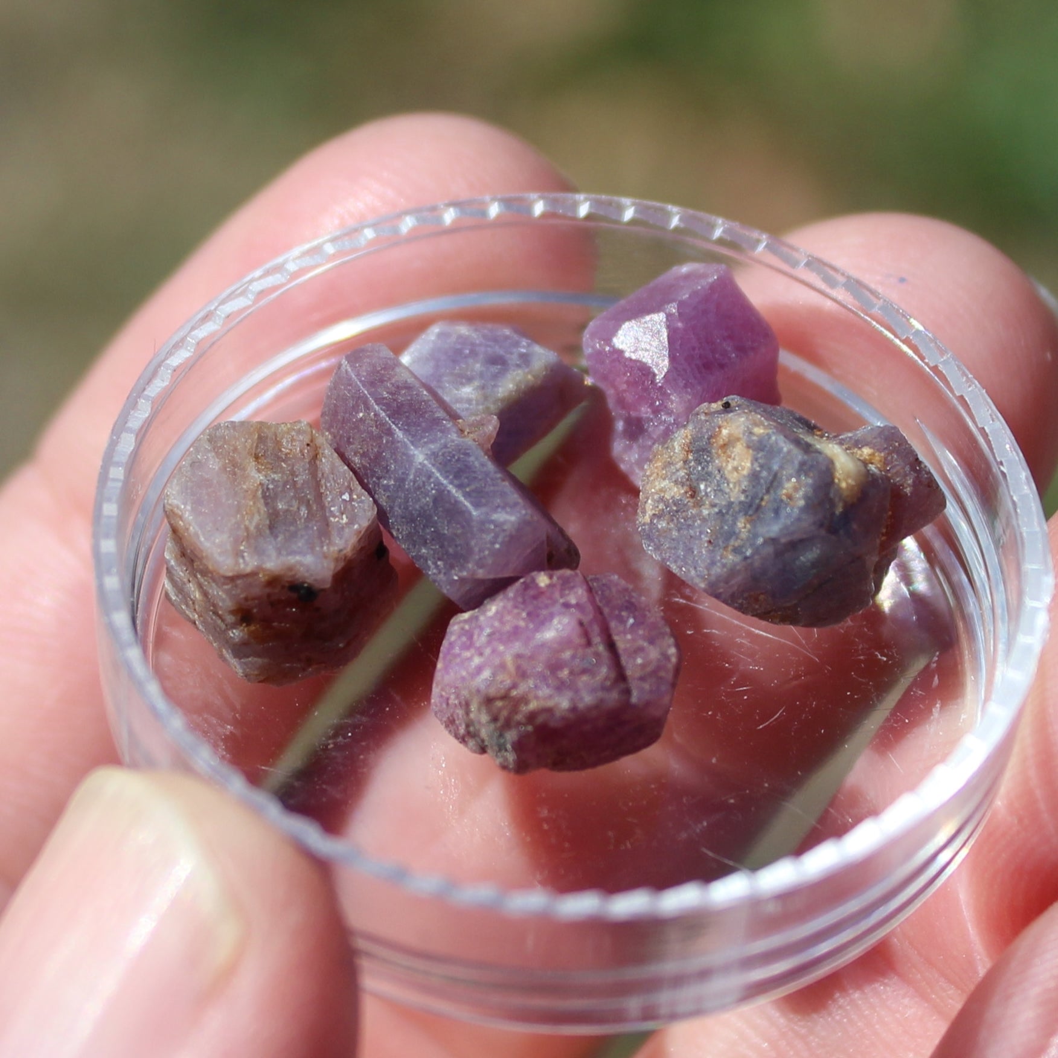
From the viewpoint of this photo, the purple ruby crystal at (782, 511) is four inches away.
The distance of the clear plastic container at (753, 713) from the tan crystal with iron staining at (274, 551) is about one inch.
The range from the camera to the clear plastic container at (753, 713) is four inches.
